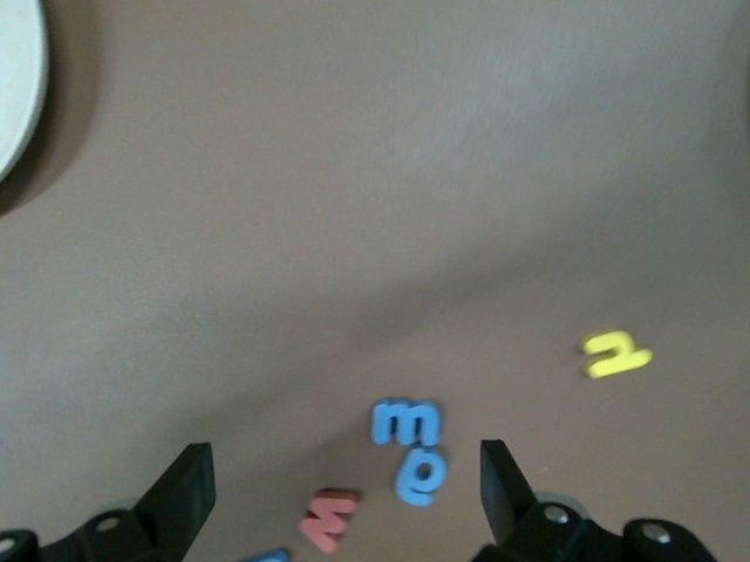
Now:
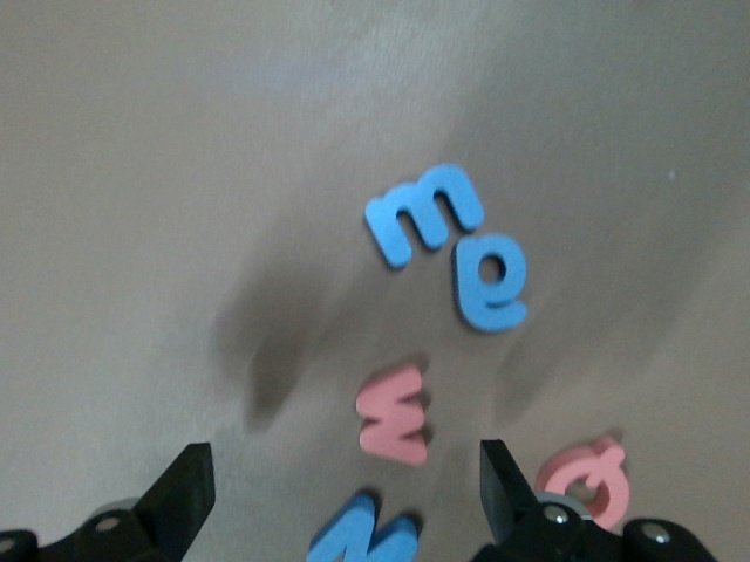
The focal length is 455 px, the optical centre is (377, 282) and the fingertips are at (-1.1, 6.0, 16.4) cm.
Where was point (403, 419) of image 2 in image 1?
[331, 523]
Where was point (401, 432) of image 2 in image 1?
[326, 529]
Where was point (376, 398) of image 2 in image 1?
[323, 505]
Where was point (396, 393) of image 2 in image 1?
[336, 508]
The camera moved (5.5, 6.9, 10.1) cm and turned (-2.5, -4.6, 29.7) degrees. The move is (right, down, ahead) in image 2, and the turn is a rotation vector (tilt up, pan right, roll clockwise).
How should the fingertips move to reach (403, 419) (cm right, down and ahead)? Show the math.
Match in image 1: (331, 523)
Lens distortion: small
Corrected for the turn = (331, 523) rotated by (2.5, 4.6, -29.7) degrees = (485, 482)
Shift in x = 485 − 403 = 82 px
Pixels from centre = 485 − 377 = 108 px
Depth = (focal length × move right − pixels from centre × move ahead) / shift = (455 × 5.5 − 108 × 10.1) / 82 = (2502.5 − 1090.8) / 82 = 1411.7 / 82 = 17.2 cm
Right of the camera = (x − centre x) × depth / focal length = (403 − 377) × 17.2 / 455 = 1.0 cm
Down from the camera = (y − centre y) × depth / focal length = (419 − 282) × 17.2 / 455 = 5.2 cm
Offset = (right, down, depth) − fingertips = (1.0, 5.2, 17.2) − (-1.1, 6.0, 16.4) = (2.1, -0.8, 0.8) cm
If I closed now, would that point be between the fingertips? maybe
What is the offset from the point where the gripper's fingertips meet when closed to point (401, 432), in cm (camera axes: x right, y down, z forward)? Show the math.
Match in image 1: (326, 529)
Lens distortion: small
Corrected for the turn = (326, 529) rotated by (2.5, 4.6, -29.7) degrees = (483, 490)
Shift in x = 483 − 401 = 82 px
Pixels from centre = 483 − 377 = 106 px
Depth = (focal length × move right − pixels from centre × move ahead) / shift = (455 × 5.5 − 106 × 10.1) / 82 = (2502.5 − 1070.6) / 82 = 1431.9 / 82 = 17.5 cm
Right of the camera = (x − centre x) × depth / focal length = (401 − 377) × 17.5 / 455 = 0.9 cm
Down from the camera = (y − centre y) × depth / focal length = (432 − 282) × 17.5 / 455 = 5.8 cm
Offset = (right, down, depth) − fingertips = (0.9, 5.8, 17.5) − (-1.1, 6.0, 16.4) = (2.0, -0.2, 1.1) cm
If I closed now, would that point be between the fingertips? maybe
